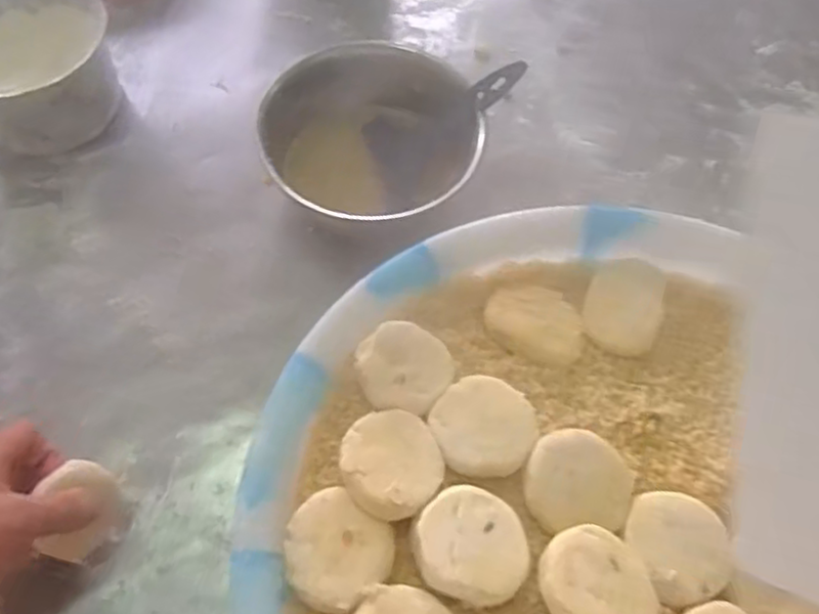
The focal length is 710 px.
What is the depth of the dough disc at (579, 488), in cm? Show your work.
Opposite edges: (522, 481), (634, 481)
Actual size: about 6.2 cm
Size in pixels = 634 - 522 = 112 px
Depth = focal length * actual size / size in pixels = 710 * 6.2 / 112 = 39.3 cm
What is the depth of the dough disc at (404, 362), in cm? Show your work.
Opposite edges: (354, 366), (455, 366)
Actual size: about 6.0 cm
Size in pixels = 455 - 354 = 101 px
Depth = focal length * actual size / size in pixels = 710 * 6.0 / 101 = 42.2 cm
